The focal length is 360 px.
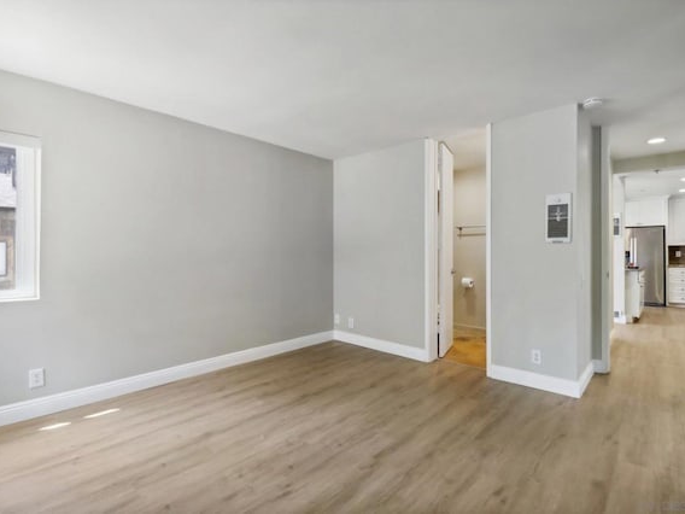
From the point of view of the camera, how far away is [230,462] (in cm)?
213

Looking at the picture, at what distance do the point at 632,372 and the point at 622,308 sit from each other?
307 centimetres

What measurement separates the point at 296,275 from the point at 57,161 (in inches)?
102

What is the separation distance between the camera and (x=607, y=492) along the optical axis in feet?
6.07

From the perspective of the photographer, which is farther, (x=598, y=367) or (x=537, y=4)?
(x=598, y=367)

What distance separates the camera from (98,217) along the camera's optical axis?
2976 mm

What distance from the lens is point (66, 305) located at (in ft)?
9.24

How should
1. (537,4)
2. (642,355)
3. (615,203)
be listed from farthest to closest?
(615,203)
(642,355)
(537,4)

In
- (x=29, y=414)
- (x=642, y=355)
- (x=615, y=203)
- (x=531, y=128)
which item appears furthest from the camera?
(x=615, y=203)

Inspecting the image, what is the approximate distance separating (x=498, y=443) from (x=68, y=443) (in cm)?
276

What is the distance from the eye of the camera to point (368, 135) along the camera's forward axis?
3.99 m

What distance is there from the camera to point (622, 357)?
4241 mm

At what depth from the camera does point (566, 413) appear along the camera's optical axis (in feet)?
9.07

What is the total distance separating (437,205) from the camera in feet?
13.7

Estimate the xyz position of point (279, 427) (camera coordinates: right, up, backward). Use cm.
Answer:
(-45, -120, -256)

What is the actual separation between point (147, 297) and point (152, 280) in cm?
16

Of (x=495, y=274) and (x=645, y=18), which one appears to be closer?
(x=645, y=18)

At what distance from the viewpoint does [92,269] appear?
116 inches

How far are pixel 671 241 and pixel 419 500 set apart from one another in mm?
9533

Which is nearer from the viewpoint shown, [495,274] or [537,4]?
[537,4]

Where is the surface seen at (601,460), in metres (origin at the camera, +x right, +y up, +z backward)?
(1.52, -1.19, -2.14)

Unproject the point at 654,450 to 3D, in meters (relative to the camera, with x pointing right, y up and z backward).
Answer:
(1.92, -1.19, -2.25)

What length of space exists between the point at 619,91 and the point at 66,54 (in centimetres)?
395
